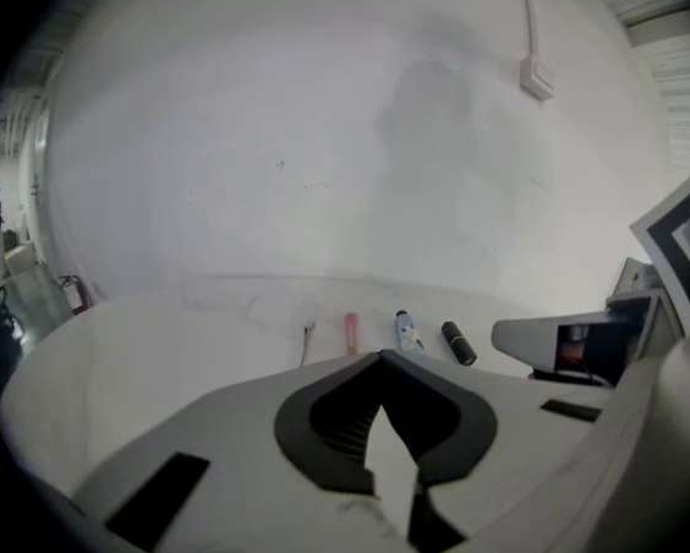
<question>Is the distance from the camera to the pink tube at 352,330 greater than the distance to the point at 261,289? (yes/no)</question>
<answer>no</answer>
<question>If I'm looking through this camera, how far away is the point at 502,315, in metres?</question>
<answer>Roughly 0.326 m from the viewpoint.</answer>
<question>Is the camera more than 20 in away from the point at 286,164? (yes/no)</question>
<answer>no</answer>
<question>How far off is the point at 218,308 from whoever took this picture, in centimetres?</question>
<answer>25.5 cm, roughly.</answer>
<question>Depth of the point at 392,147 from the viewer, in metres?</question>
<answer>About 0.290 m from the camera.</answer>
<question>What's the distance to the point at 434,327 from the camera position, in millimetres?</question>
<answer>Close to 277 mm.</answer>
